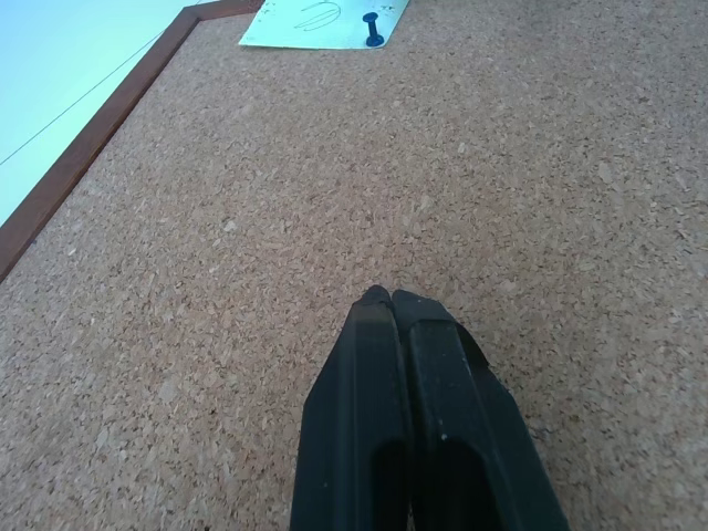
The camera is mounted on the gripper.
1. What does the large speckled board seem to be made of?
Cork
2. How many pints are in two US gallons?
16 pints
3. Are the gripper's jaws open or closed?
Closed
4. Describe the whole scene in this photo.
A dark gripper with its jaws together points toward a speckled tan cork board with a brown frame. Near the top, a pale note with a looping pen mark is held by a dark blue pushpin. A pale surface is visible beyond the frame at the upper left.
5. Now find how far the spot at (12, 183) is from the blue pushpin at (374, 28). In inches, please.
7.4
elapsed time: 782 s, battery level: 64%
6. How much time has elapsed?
The elapsed time is 782 seconds.
